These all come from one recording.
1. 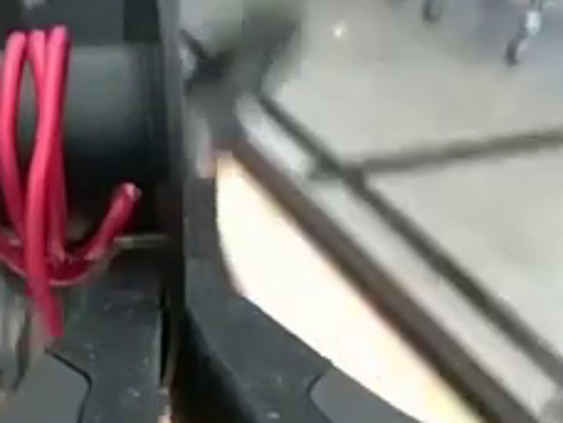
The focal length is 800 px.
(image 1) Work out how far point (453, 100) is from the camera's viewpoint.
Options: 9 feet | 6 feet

9 feet

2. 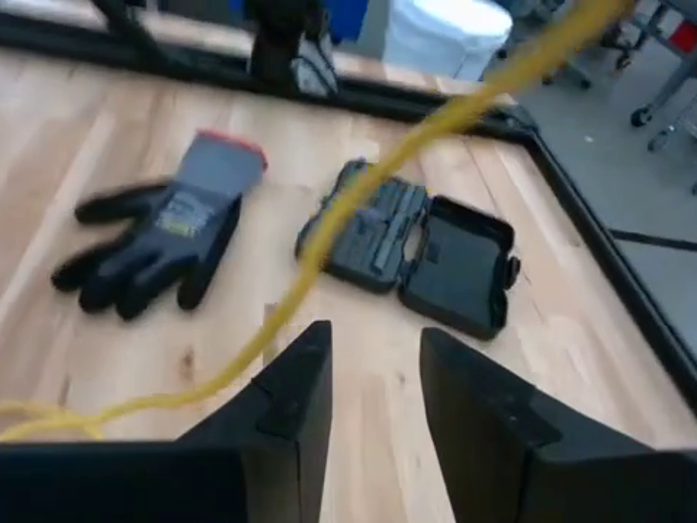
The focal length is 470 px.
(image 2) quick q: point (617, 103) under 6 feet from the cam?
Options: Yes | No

No

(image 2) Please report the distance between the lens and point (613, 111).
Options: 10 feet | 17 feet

10 feet

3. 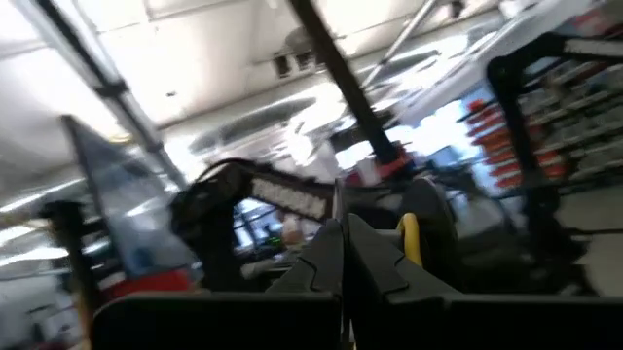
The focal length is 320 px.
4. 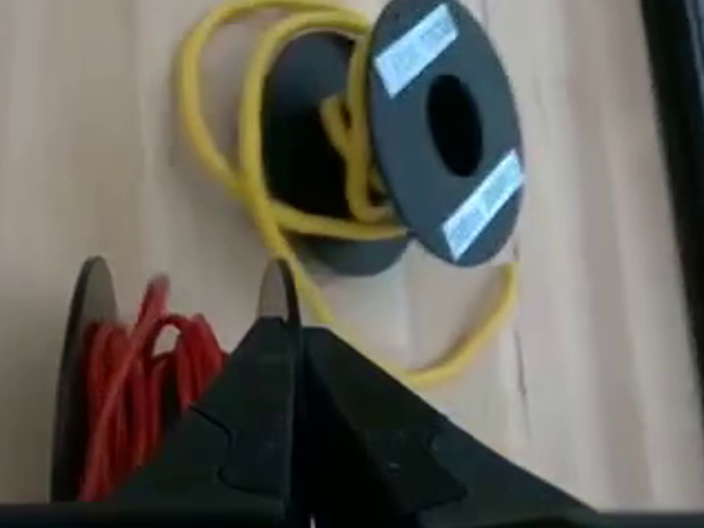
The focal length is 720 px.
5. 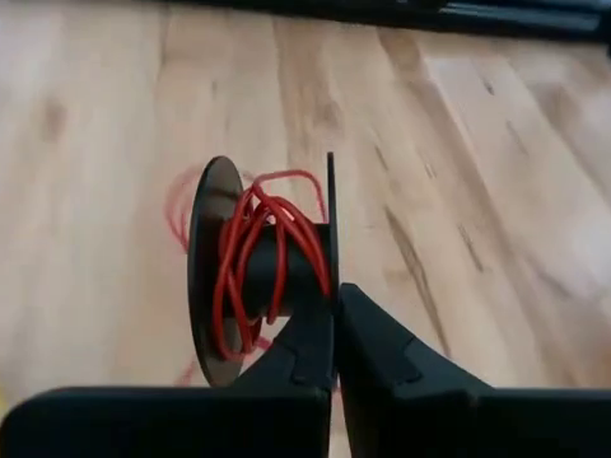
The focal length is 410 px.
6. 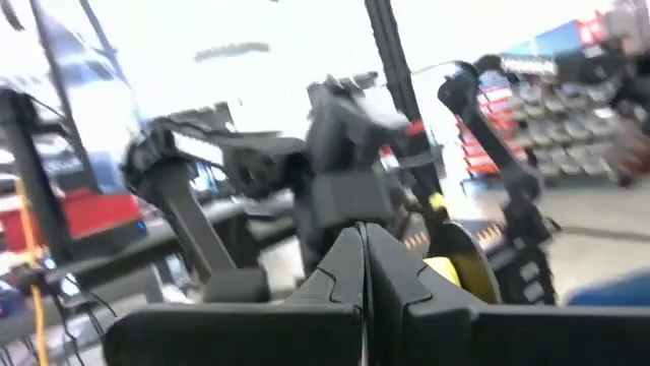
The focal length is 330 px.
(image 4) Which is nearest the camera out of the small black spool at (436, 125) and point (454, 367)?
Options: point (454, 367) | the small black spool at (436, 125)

the small black spool at (436, 125)

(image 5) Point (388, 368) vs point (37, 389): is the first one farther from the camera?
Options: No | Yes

No

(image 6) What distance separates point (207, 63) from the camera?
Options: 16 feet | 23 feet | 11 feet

11 feet

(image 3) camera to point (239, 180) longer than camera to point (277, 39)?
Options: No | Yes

No

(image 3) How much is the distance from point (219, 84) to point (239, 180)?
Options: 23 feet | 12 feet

12 feet

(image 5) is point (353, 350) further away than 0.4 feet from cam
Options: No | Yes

No

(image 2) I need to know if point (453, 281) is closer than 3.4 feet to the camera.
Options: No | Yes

Yes

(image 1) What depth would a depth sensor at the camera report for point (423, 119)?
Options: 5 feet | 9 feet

9 feet

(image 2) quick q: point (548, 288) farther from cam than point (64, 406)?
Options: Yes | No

Yes

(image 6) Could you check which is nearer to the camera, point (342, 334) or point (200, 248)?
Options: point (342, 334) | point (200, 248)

point (342, 334)

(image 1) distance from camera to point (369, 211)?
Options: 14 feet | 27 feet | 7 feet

7 feet

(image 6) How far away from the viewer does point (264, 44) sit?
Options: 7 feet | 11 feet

11 feet

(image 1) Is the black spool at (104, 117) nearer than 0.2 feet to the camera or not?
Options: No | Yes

No

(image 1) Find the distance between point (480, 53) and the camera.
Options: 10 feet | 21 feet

10 feet

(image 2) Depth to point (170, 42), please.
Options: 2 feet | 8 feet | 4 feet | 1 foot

2 feet

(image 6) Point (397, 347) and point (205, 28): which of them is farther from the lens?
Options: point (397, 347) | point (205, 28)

point (205, 28)

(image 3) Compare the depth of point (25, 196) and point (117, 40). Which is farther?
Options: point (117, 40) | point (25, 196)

point (25, 196)

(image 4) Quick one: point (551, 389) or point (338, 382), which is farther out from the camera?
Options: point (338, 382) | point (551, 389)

point (551, 389)

